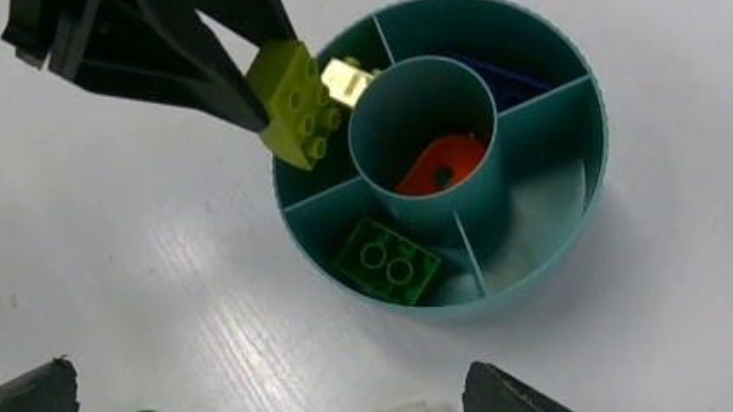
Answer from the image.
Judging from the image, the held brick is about 5 centimetres long.
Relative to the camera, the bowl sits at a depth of 36 centimetres.
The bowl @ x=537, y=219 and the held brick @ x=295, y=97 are 16 centimetres apart.
